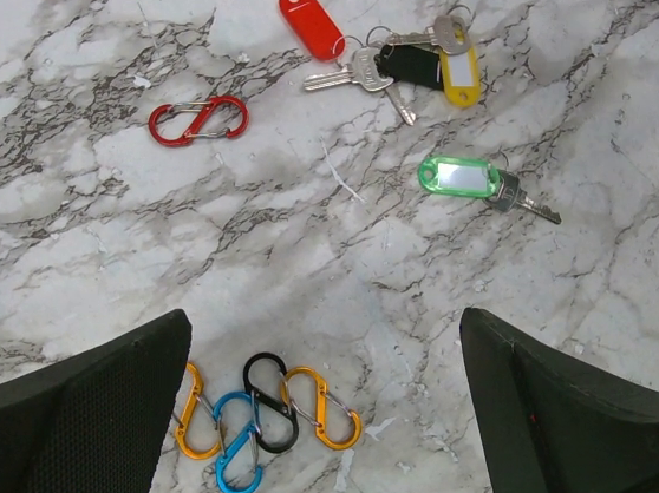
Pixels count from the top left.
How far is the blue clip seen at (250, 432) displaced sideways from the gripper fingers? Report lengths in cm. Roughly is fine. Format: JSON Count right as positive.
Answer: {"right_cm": -4}
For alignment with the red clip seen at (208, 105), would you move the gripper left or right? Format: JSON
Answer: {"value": "left"}
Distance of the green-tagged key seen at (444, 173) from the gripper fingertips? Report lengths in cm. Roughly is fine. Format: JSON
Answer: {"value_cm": 15}
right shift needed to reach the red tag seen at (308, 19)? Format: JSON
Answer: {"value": false}
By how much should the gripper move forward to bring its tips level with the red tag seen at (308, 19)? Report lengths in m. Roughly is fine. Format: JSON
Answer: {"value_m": 0.19}
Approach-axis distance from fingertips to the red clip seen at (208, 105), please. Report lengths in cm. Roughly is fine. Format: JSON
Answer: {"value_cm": 14}
